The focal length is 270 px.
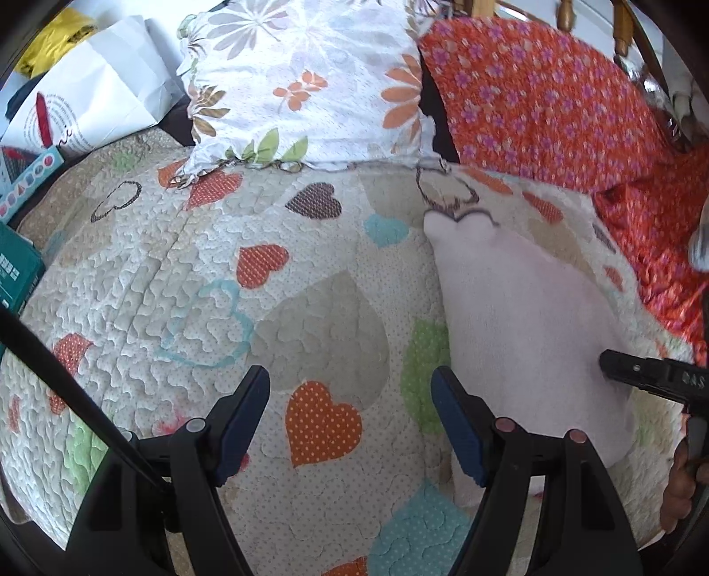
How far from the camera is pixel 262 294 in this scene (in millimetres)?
245

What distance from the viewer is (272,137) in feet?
1.143

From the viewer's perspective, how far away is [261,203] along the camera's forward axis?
12.84 inches

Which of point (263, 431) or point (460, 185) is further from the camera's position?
point (460, 185)

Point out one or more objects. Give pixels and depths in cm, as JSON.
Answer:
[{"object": "heart quilt", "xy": [213, 283], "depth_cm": 24.7}, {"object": "heart-print quilt", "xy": [222, 310], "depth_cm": 22.9}]

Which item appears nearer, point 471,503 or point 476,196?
point 471,503

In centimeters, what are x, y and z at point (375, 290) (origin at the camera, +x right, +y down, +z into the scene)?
(2.3, -0.7, 25.1)

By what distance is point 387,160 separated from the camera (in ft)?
1.287

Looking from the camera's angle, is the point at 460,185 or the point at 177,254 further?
the point at 460,185

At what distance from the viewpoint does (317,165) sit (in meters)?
0.379

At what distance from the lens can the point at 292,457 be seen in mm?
157

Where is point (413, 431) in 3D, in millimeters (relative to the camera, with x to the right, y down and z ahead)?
(44, 94, 171)

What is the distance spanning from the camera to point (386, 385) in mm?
194

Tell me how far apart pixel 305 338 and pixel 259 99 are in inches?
14.33

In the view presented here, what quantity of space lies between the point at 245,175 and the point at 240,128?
0.083m

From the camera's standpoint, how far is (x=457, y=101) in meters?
0.384

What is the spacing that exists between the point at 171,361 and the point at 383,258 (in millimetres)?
225

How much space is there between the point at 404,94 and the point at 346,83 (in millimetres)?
88
